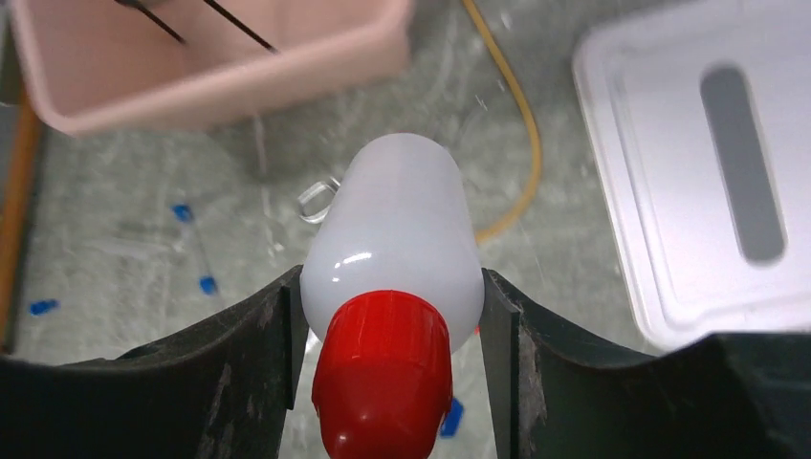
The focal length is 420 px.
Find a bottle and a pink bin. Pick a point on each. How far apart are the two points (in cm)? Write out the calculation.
Bottle: pixel (392, 281), depth ≈ 11.4 cm
Pink bin: pixel (114, 76), depth ≈ 35.8 cm
Offset across the image ≈ 29.5 cm
Depth offset = 35.8 - 11.4 = 24.4 cm
Distance = √(offset across the image² + depth offset²) = √(29.5² + 24.4²) = 38.3 cm
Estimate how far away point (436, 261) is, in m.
0.119
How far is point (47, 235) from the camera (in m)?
0.485
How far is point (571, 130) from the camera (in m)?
0.379
